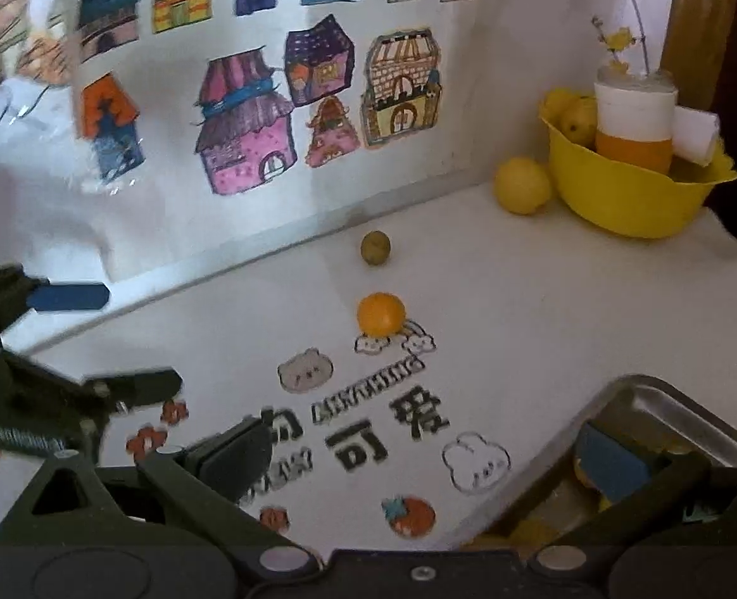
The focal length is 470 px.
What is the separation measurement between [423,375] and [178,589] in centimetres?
28.6

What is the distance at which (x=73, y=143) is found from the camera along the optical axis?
0.278 meters

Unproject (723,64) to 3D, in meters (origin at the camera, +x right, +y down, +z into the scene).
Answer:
(0.381, -0.267, 0.366)

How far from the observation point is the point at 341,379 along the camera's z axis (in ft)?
1.070

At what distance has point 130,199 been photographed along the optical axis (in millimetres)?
325

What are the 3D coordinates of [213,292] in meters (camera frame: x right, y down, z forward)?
(-0.134, -0.007, 0.393)

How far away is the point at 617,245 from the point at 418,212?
0.204 meters

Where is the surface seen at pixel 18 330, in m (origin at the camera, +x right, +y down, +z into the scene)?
(-0.307, 0.025, 0.330)

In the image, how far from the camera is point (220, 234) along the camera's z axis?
371 mm

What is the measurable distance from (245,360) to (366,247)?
14.1 cm

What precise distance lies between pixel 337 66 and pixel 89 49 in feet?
0.628

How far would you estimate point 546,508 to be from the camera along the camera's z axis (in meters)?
0.245

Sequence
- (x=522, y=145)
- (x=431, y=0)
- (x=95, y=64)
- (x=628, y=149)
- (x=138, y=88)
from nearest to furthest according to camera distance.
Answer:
(x=95, y=64) → (x=138, y=88) → (x=431, y=0) → (x=628, y=149) → (x=522, y=145)

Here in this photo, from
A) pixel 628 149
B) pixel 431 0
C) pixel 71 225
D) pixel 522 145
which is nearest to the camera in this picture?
pixel 71 225

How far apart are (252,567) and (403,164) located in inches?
16.25

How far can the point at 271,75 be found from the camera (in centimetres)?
32.2

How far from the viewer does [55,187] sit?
28.9cm

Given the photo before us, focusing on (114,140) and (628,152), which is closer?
(114,140)

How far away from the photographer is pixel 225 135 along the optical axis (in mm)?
334

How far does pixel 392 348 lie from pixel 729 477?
0.285 meters

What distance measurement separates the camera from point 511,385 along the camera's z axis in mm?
314

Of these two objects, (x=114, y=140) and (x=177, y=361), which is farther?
(x=177, y=361)

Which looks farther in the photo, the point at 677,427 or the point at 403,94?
the point at 403,94
